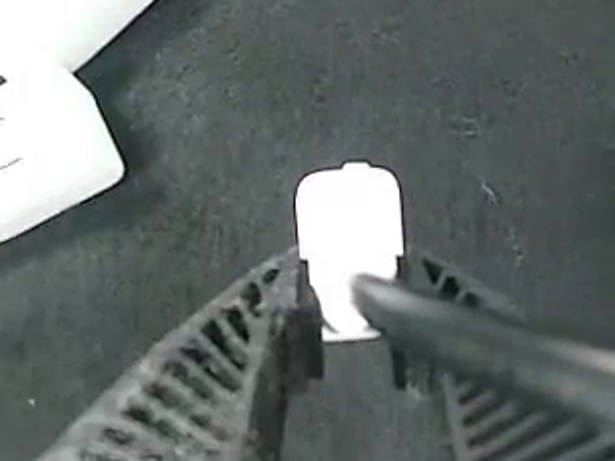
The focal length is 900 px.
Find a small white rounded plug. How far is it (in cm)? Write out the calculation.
Location: (350, 216)
Edge pixels: (301, 255), (405, 247)
Span in the image = √((405 - 301)² + (255 - 247)²) = 104 px
Real span ≈ 1.5 cm
Distance = focal length × real span / span in the image = 900 × 1.5 / 104 = 13.0 cm
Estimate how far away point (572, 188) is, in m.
0.212
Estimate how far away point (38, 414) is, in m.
0.210
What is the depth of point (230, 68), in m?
0.231
